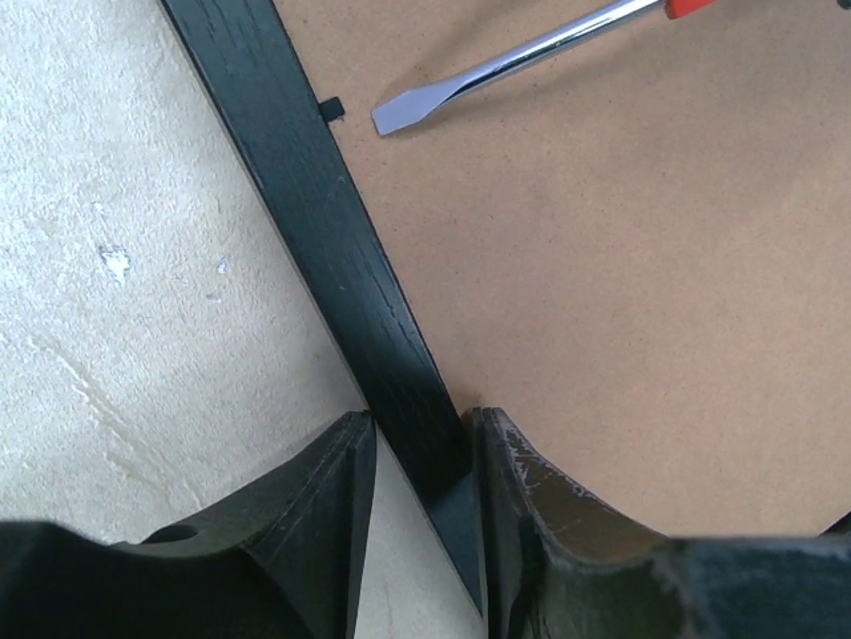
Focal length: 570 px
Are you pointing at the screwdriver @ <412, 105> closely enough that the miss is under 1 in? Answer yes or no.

no

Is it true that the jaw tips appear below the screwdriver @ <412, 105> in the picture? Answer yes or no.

Yes.

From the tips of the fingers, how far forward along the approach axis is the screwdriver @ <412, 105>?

Roughly 1.7 in ahead of the tips.

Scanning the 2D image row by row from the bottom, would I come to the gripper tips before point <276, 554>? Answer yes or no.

No.

